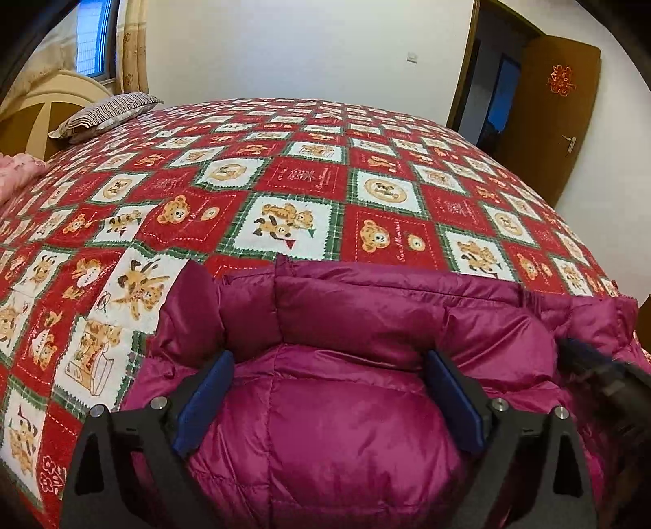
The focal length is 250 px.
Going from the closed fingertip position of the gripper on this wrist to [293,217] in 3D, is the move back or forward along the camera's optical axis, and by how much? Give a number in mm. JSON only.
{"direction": "forward", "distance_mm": 84}

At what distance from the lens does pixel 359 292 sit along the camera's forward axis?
4.24 inches

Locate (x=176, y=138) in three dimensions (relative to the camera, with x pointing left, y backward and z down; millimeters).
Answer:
(326, -400, -305)

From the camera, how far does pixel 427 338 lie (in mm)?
104

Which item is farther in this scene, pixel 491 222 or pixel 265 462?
pixel 491 222

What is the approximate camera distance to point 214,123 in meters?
0.483

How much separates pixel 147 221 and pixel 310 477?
0.791 feet

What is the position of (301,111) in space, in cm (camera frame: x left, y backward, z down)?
(8.0, -63.0, -50.9)

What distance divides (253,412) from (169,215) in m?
0.203

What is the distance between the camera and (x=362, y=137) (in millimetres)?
449

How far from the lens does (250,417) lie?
0.078 metres

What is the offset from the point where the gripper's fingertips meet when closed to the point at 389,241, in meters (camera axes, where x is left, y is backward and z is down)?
(-0.054, -0.081, -0.068)

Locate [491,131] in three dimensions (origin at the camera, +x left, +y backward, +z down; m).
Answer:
(-2.582, -2.805, -2.348)

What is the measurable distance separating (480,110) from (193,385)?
4499mm

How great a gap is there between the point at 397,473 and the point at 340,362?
0.172 feet

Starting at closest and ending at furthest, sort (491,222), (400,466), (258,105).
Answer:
(400,466)
(491,222)
(258,105)

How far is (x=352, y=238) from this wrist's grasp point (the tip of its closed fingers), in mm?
105

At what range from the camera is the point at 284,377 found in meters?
0.096

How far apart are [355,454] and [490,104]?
458.0 centimetres

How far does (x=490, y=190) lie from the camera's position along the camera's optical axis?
36.5 centimetres

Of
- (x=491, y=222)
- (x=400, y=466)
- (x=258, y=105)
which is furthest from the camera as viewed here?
(x=258, y=105)

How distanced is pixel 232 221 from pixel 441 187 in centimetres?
28.4

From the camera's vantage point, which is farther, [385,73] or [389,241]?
[385,73]

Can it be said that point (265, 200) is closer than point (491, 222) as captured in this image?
Yes

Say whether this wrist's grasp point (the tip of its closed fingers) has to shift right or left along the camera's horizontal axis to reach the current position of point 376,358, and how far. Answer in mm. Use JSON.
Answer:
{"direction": "right", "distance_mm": 22}

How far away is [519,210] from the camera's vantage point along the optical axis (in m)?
0.335

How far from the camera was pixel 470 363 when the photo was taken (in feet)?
0.338
